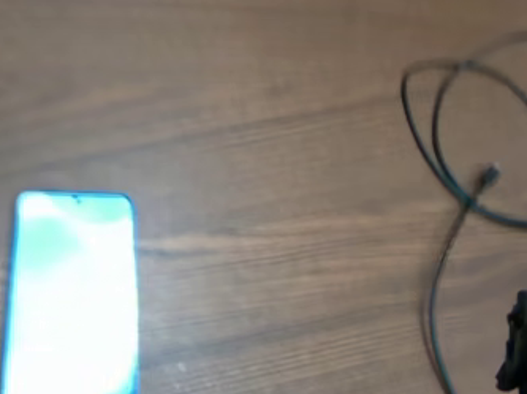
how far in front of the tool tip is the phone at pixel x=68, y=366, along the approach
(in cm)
Ignoring sideways offset, the phone at pixel x=68, y=366 is ahead of the fingertips along the tool axis by 13.9 cm.
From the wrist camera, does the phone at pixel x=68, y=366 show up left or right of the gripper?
Compared with the jaws, the phone at pixel x=68, y=366 is off to the left.
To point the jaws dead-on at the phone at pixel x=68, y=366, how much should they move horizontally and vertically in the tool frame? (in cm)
In the end effector's frame, pointing the fingers straight at the phone at pixel x=68, y=366 calls for a shift of 9.4 cm left and 17.5 cm down.
